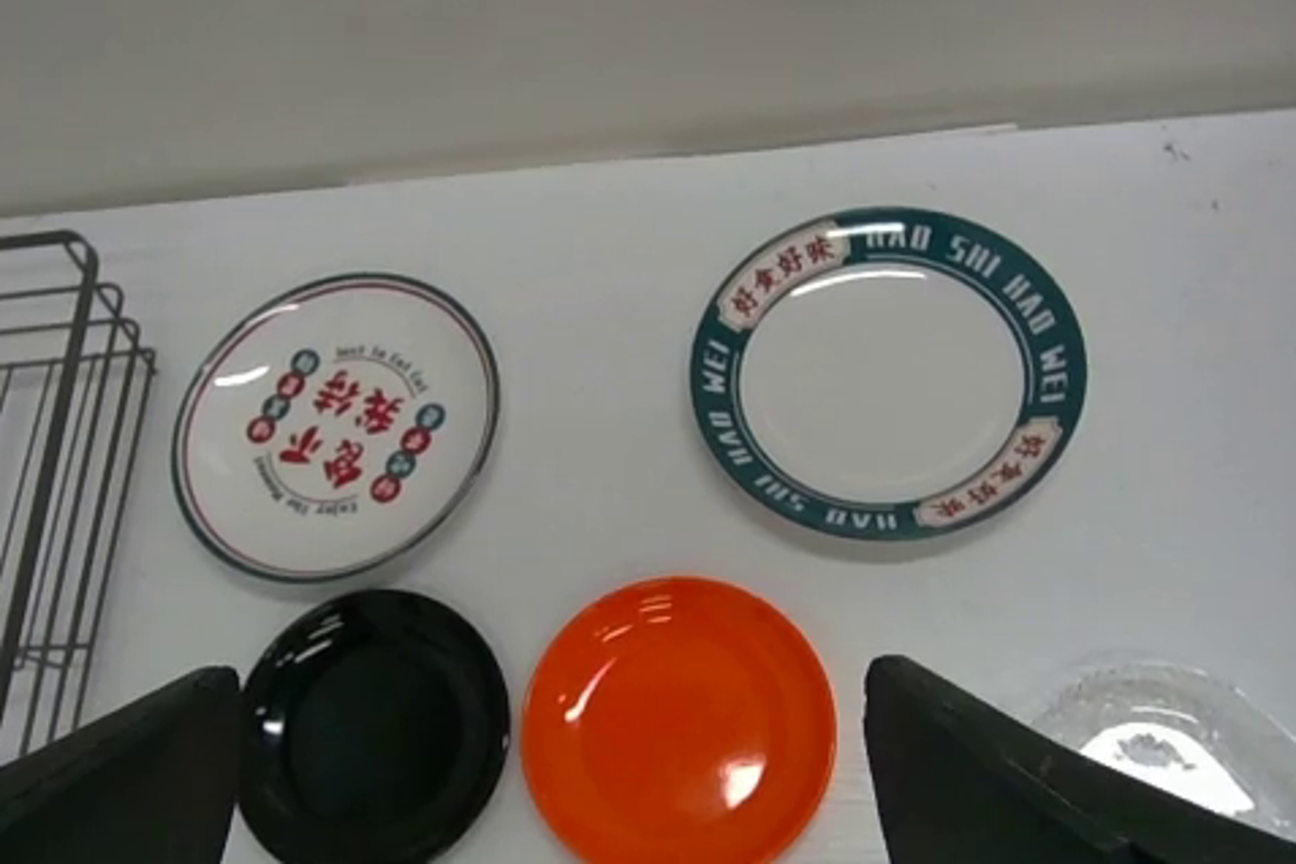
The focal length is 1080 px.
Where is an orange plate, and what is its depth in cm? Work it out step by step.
Position in the image: (677, 707)
Edge pixels: (525, 734), (835, 734)
Size in the image = 835 − 525 = 310 px
Actual size ≈ 14.9 cm
Distance = focal length × actual size / size in the image = 1080 × 14.9 / 310 = 51.9 cm
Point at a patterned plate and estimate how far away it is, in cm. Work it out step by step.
Position in the image: (332, 430)
Edge pixels: (213, 550), (457, 306)
Size in the image = √((457 − 213)² + (550 − 306)²) = 345 px
Actual size ≈ 20.3 cm
Distance = focal length × actual size / size in the image = 1080 × 20.3 / 345 = 63.5 cm
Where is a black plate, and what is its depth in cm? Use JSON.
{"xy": [376, 702], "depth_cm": 55.5}
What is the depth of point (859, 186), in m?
0.63
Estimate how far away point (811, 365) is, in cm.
58.7
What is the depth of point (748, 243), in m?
0.63
